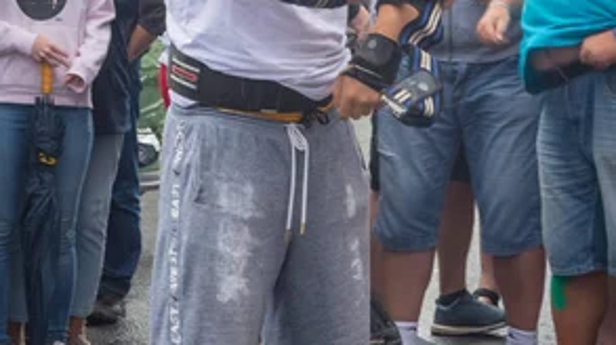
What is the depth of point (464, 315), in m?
8.852
